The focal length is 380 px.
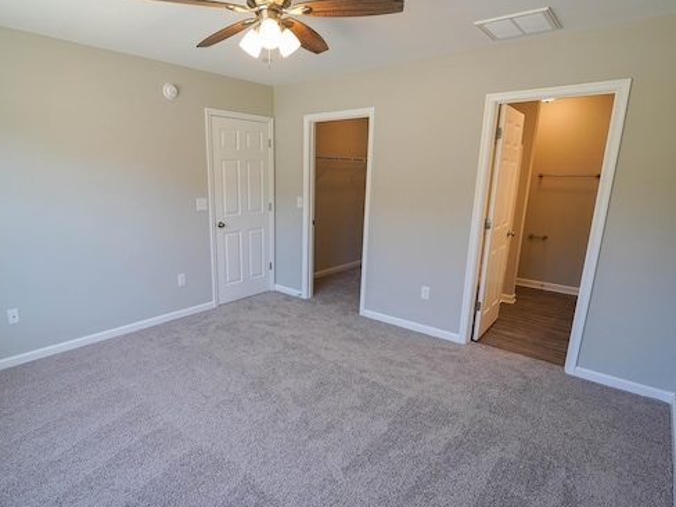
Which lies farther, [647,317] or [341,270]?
[341,270]

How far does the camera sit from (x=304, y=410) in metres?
2.34

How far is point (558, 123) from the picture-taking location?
512 cm

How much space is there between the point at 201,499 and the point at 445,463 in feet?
4.00

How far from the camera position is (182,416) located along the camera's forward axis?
2192 mm

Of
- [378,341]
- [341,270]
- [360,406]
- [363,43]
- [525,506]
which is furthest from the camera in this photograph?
[341,270]

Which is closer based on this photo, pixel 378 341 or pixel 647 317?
pixel 647 317

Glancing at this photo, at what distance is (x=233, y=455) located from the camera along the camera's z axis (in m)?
1.92

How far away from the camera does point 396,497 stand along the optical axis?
5.70ft

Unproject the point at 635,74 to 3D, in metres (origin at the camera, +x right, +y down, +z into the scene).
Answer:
(1.81, -1.10, 2.59)

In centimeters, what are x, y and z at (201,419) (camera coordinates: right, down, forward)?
(-83, 100, 218)

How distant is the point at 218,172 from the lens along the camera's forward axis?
387 centimetres

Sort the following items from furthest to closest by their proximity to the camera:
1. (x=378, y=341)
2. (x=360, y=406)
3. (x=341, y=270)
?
1. (x=341, y=270)
2. (x=378, y=341)
3. (x=360, y=406)

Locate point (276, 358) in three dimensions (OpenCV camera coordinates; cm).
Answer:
(-51, 85, 300)

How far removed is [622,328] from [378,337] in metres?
1.75

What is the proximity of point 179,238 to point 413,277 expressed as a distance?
230 cm

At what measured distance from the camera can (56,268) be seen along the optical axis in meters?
2.77

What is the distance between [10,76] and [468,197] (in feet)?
11.4

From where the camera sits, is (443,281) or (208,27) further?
(443,281)

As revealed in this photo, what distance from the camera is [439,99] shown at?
329 centimetres

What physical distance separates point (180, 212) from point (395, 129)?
7.08 ft

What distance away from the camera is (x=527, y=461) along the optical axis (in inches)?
80.7

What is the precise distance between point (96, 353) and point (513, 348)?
3529mm
